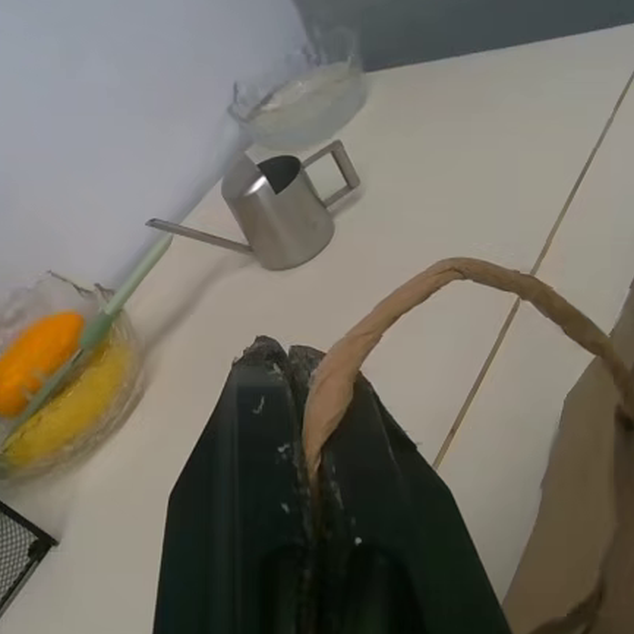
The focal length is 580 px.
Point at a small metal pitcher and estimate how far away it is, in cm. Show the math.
Position in the image: (286, 223)
Opposite edges: (232, 167), (298, 264)
Size in pixels = sqrt((298 - 232)^2 + (264 - 167)^2) = 117 px
Real size: about 9.9 cm
Distance = focal length * real size / size in pixels = 580 * 9.9 / 117 = 49.1 cm
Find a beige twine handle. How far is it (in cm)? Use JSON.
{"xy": [334, 377], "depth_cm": 7.1}
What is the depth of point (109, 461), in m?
0.441
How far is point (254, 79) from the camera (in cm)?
74.3
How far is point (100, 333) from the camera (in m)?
0.455
